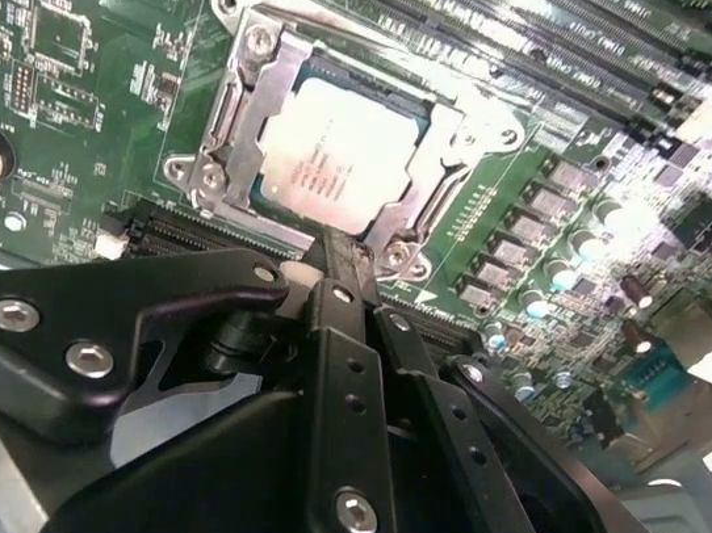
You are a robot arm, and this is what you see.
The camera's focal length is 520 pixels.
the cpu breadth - 1.9 in
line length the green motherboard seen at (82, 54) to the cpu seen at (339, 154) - 3.4 in
